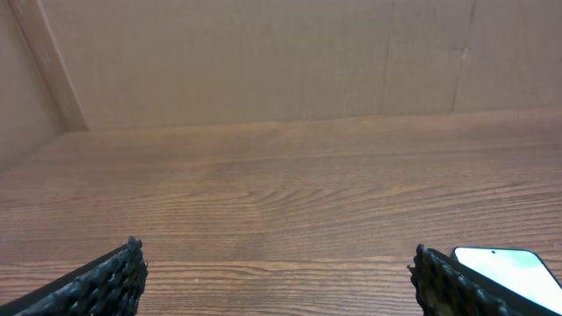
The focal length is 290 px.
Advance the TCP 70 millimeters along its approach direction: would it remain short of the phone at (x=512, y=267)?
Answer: yes
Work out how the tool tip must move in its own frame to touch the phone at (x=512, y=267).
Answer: 21 centimeters to the right, 13 centimeters down, 12 centimeters forward
